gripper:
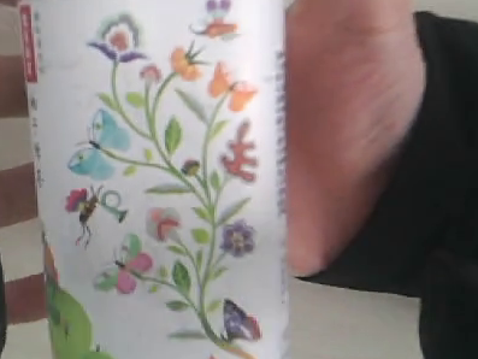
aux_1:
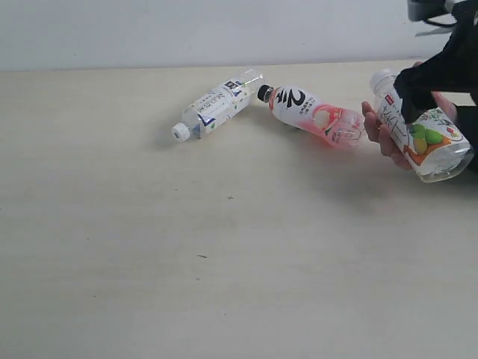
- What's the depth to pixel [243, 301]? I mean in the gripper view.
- ~11.7cm
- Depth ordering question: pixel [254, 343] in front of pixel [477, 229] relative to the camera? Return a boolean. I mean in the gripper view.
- true
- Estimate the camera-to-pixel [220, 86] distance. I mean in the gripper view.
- ~10.7cm
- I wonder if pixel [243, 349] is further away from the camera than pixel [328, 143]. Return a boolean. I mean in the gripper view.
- false
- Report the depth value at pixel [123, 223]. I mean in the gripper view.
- ~10.9cm
